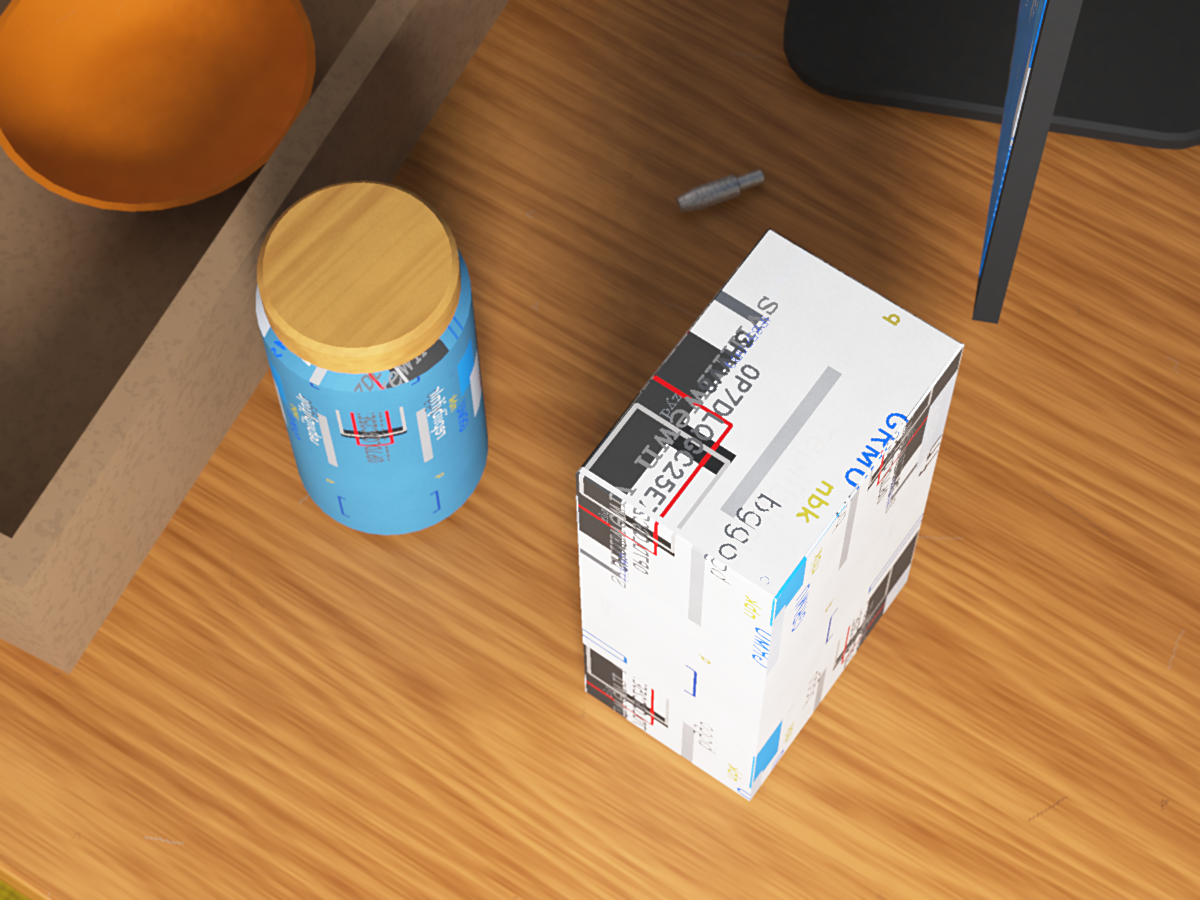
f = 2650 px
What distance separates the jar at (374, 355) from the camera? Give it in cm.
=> About 79.5cm.
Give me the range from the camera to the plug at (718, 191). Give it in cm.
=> The camera is 96.2cm from the plug at (718, 191).
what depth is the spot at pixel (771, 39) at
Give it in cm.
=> Looks like 100.0cm.
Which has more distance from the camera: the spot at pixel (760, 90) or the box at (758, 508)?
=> It would be the spot at pixel (760, 90).
